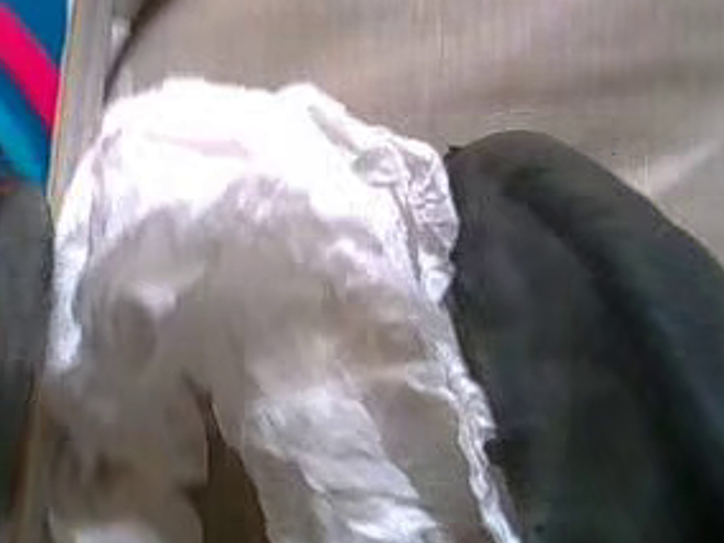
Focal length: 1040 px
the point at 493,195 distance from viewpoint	9.5 cm
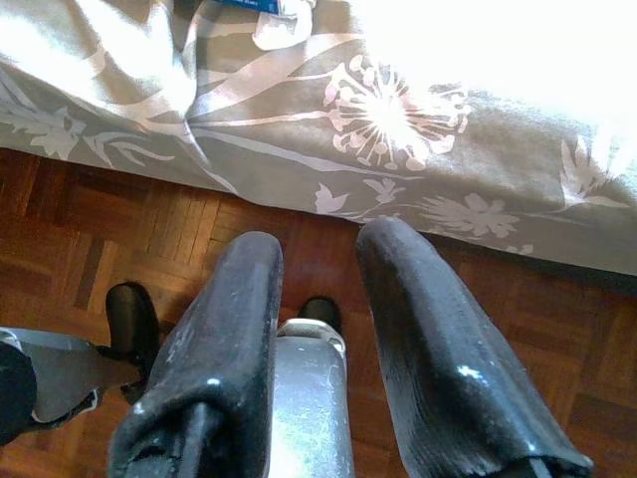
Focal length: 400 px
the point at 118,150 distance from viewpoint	38.4 cm
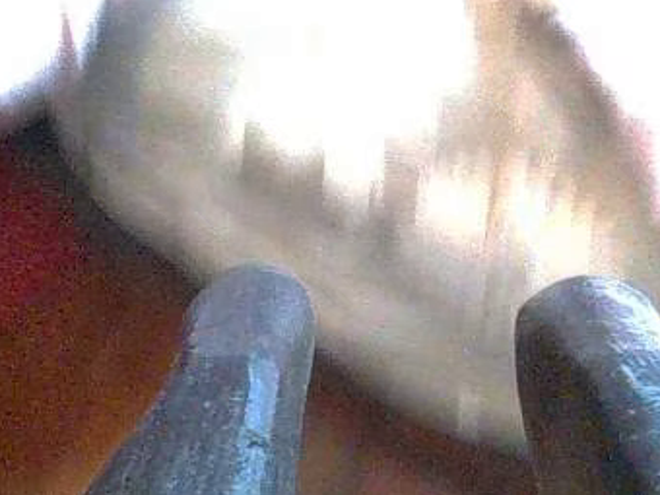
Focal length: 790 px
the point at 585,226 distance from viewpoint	34.3 cm
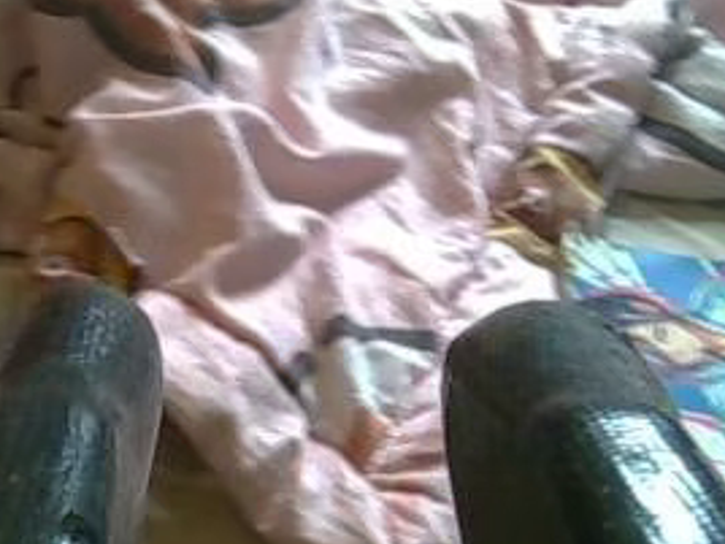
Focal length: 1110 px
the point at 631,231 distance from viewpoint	56.8 cm
